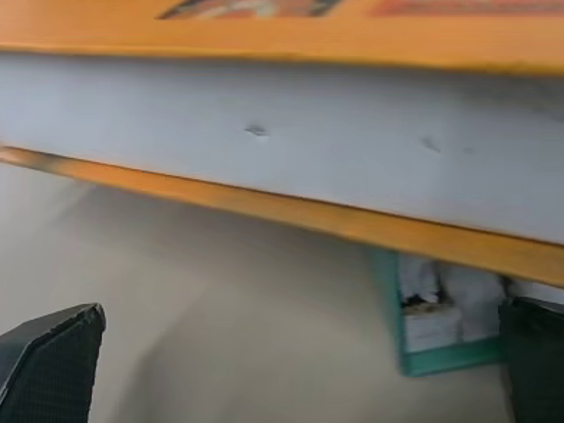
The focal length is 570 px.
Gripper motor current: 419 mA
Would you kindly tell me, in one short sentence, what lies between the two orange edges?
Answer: A white band lies between the two orange edges.
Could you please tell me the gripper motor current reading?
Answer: 419 mA
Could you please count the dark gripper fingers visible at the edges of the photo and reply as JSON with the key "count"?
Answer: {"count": 2}
What's the camera depth reading for the spot @ (372, 134)? (in centimeters) No need to be exact.
Answer: 8 cm.
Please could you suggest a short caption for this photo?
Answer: Blurry close-up from a robot gripper
